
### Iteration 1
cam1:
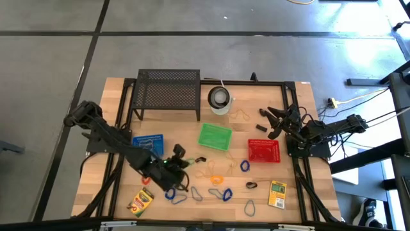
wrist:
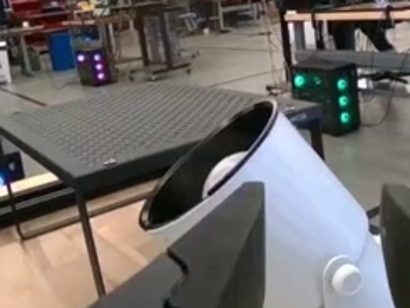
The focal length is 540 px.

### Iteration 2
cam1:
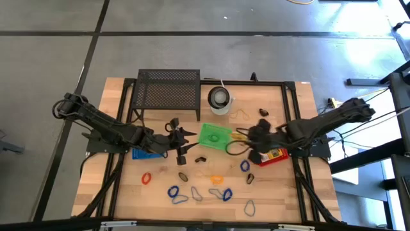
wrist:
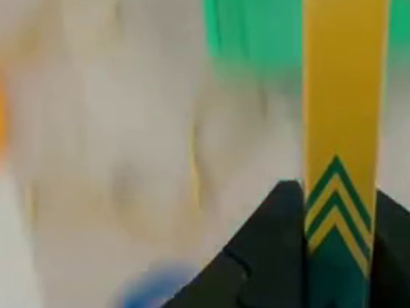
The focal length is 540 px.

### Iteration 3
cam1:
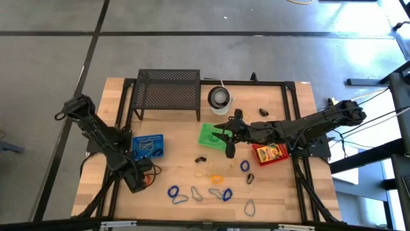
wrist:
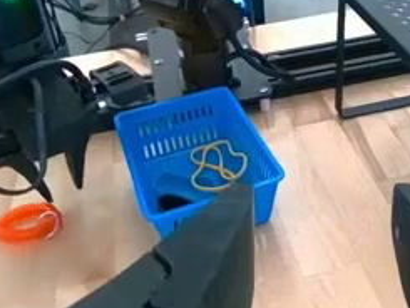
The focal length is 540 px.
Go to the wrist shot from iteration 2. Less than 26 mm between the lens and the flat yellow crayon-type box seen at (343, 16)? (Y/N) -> N.
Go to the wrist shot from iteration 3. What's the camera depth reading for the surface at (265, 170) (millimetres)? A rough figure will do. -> Around 460 mm.
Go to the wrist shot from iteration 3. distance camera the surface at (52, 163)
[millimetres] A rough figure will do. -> Its depth is about 579 mm.
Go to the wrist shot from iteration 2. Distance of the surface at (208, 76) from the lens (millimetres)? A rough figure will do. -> Roughly 281 mm.
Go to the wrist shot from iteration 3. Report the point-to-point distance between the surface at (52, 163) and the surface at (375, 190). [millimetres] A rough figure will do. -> It comes to 322 mm.
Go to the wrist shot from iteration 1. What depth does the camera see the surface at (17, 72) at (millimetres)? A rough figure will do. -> Approximately 5317 mm.
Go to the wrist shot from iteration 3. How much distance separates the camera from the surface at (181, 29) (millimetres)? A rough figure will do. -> The surface at (181, 29) sits about 541 mm away.
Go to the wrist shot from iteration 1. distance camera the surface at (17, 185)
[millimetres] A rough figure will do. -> It's roughly 898 mm from the lens.
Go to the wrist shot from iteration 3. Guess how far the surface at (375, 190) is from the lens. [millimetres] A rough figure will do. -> Roughly 481 mm from the viewpoint.
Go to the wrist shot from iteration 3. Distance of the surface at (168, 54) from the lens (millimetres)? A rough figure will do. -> Somewhere near 563 mm.
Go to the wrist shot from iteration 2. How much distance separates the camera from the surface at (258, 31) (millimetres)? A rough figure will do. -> The depth is 281 mm.
